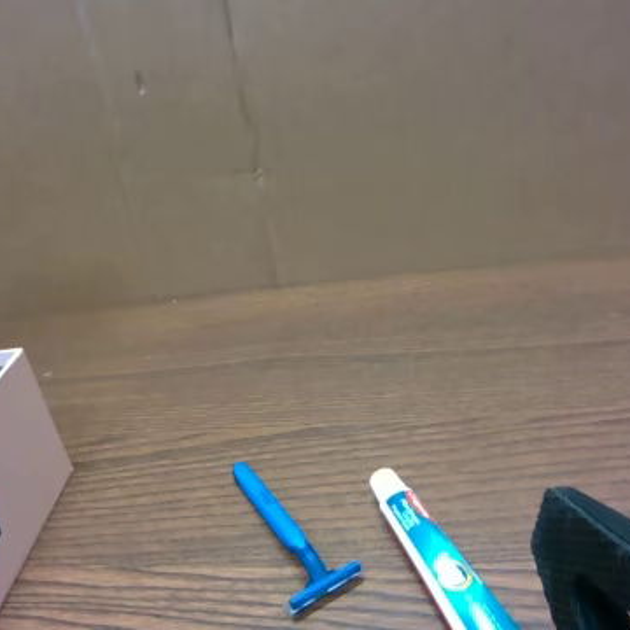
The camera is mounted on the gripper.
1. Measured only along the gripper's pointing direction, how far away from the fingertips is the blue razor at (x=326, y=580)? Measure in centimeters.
For the fingertips to be even with the blue razor at (x=326, y=580), the arm must advance 13.0 centimeters.
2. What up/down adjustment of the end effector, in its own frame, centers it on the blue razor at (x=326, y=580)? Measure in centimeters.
The up/down move of the end effector in its own frame that lines it up with the blue razor at (x=326, y=580) is 16.8 centimeters down.
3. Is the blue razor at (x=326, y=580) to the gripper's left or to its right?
To center on the blue razor at (x=326, y=580), the arm must translate right.
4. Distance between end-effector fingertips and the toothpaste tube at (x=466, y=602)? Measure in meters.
The toothpaste tube at (x=466, y=602) sits 0.204 meters from the gripper's fingertips.
